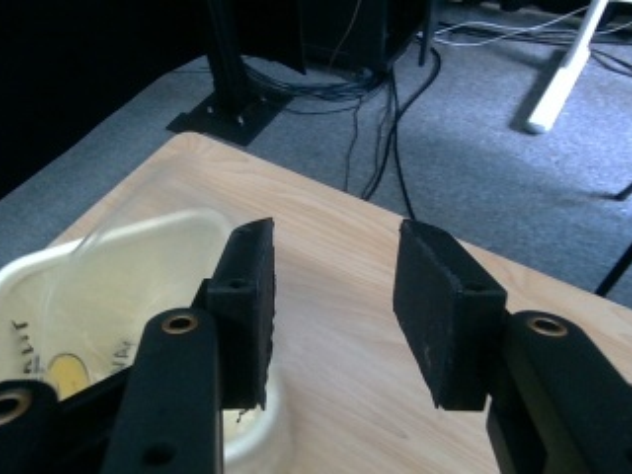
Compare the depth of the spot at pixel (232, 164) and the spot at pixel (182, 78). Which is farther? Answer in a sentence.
It would be the spot at pixel (182, 78).
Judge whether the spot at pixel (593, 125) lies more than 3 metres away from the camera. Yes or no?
no
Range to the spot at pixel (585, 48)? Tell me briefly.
Depth: 1.47 metres.
